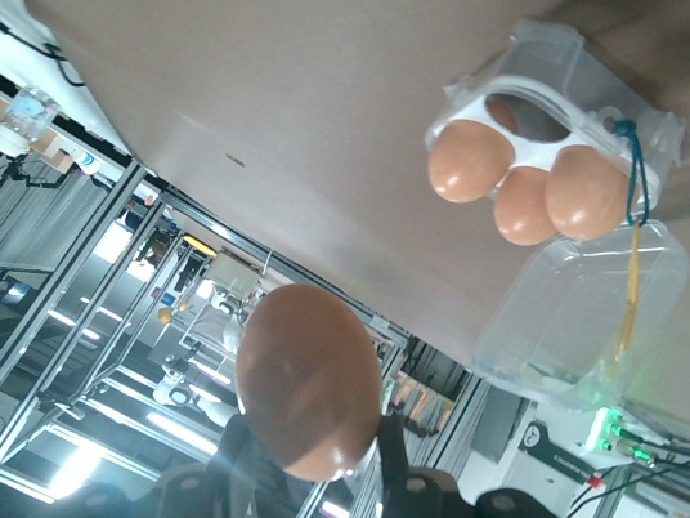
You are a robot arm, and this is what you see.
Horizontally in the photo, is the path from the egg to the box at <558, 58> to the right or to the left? Right
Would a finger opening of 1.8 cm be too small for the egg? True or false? True
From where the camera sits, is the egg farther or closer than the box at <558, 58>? Closer
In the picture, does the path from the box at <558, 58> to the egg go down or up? Down
